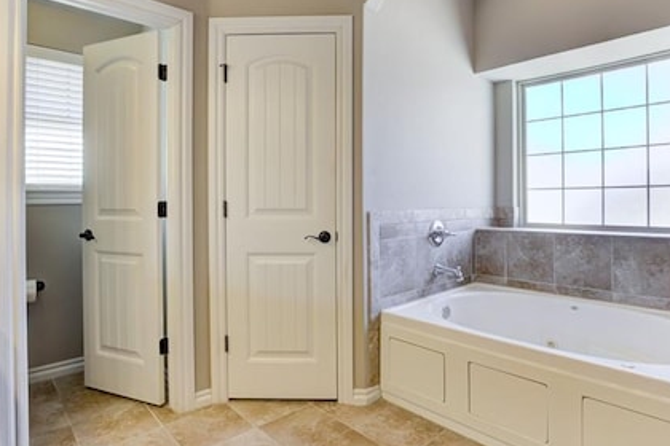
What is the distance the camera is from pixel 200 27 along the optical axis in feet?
7.13

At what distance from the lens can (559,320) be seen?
2.55 m

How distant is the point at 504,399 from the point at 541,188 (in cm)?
183

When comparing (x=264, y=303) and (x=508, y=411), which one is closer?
(x=508, y=411)

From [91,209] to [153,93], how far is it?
80cm

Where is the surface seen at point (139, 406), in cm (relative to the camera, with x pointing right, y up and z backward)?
(-103, -97, -233)

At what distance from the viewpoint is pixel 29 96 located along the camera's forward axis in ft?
8.60

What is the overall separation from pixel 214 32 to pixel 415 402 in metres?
2.19

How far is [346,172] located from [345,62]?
58 cm

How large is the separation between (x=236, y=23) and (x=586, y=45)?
2.03m

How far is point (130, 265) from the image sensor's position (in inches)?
92.5

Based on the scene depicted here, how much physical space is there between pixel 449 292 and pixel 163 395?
177 cm

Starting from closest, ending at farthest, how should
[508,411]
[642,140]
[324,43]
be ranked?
[508,411], [324,43], [642,140]

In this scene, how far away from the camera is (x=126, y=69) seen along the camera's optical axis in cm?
230

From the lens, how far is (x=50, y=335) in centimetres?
274

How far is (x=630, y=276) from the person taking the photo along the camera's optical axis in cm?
236

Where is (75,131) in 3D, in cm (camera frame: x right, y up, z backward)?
(-167, 60, -278)

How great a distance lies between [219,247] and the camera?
2.26 metres

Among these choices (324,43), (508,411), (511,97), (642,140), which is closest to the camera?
(508,411)

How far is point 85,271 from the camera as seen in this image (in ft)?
8.28

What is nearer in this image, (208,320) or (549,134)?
(208,320)

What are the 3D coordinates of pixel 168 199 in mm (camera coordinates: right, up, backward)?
(-847, 126, -2192)

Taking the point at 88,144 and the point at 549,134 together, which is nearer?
the point at 88,144
